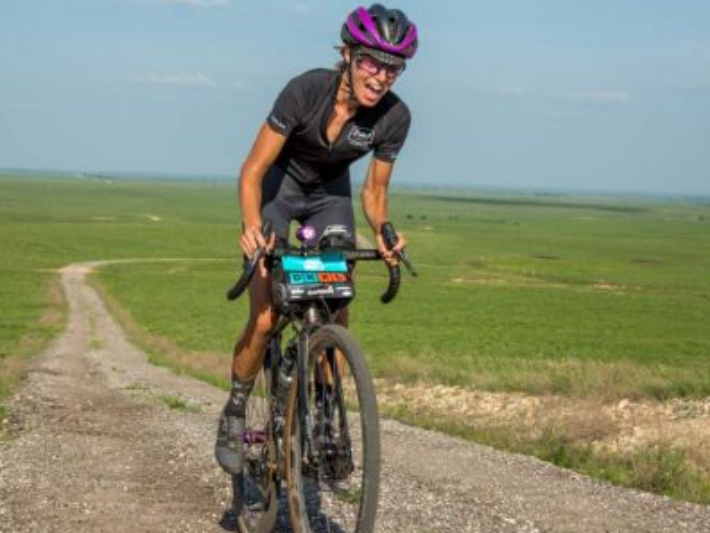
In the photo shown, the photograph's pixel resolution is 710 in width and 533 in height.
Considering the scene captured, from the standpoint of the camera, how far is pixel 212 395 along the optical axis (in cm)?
1642

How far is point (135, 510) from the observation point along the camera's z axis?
6.27 meters

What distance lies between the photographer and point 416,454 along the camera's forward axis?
908cm

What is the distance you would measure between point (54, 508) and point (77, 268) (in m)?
73.1

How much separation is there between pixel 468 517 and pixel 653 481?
384cm

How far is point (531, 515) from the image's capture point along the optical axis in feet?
21.6

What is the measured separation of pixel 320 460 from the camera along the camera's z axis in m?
4.95

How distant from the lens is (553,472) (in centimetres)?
834

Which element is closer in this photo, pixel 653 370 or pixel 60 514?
pixel 60 514

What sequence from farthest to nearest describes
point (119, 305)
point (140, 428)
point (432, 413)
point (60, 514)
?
point (119, 305)
point (432, 413)
point (140, 428)
point (60, 514)

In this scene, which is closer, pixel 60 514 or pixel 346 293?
pixel 346 293

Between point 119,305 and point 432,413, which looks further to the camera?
point 119,305

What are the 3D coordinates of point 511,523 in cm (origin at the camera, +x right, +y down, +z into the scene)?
(112, 183, 630)

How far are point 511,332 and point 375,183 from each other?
130 ft

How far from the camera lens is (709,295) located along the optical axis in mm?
69993

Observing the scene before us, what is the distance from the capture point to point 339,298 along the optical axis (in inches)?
201

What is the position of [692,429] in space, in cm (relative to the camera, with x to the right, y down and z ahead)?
(587, 283, 1527)

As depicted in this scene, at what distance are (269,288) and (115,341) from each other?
2848 cm

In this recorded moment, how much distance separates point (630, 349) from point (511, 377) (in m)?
20.9

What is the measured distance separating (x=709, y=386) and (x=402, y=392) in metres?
7.21

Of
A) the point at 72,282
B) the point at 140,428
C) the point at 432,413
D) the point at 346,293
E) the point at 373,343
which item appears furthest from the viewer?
the point at 72,282

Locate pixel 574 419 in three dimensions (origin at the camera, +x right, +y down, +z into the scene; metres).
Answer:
(4.07, 2.82, 16.29)

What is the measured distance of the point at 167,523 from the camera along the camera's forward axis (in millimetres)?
5983
